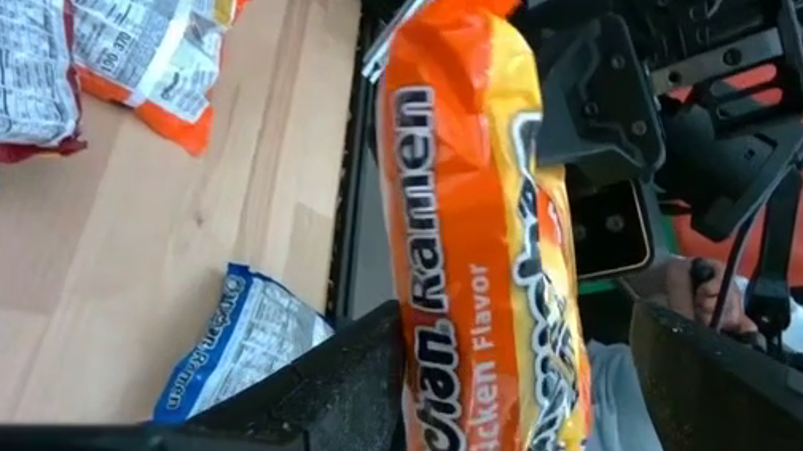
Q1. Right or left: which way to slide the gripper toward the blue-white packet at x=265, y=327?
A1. Looks like left.

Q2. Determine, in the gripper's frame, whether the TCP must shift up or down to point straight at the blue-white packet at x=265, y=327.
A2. Move the gripper down.

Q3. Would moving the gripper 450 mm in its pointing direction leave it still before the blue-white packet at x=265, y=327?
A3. No.

